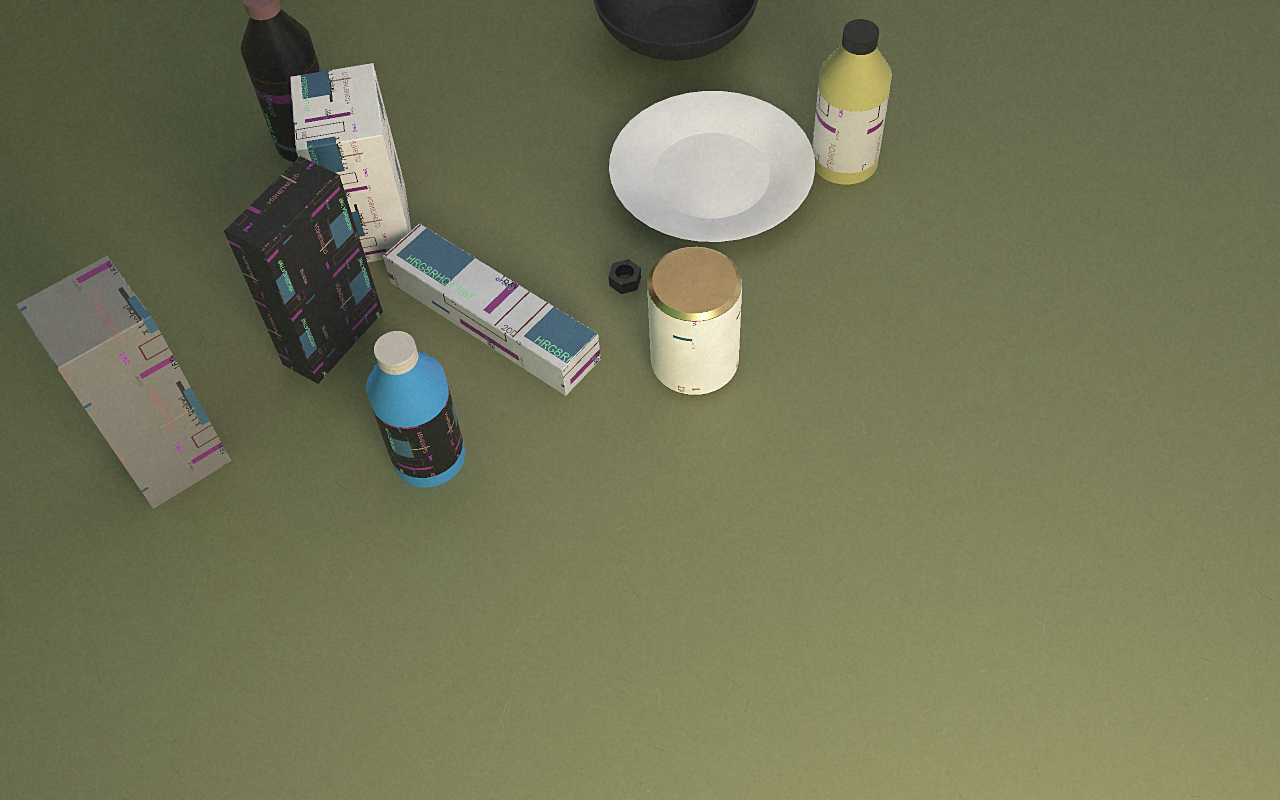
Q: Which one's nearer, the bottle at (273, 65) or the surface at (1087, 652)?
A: surface at (1087, 652)
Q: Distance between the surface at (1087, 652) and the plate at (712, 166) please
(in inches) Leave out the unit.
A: 21.7
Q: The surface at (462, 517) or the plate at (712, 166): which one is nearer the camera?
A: surface at (462, 517)
